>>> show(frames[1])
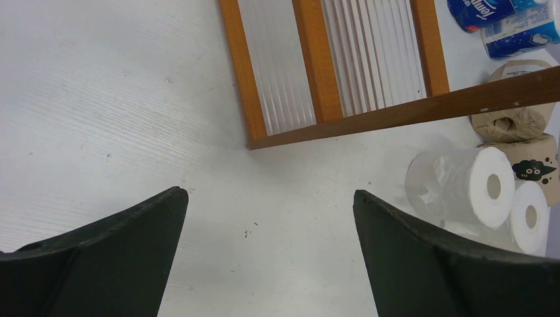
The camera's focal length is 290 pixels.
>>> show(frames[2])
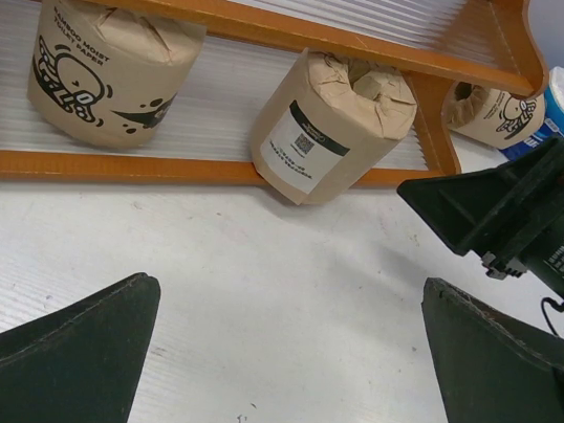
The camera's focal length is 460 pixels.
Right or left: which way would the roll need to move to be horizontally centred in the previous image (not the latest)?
left
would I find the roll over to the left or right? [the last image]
left
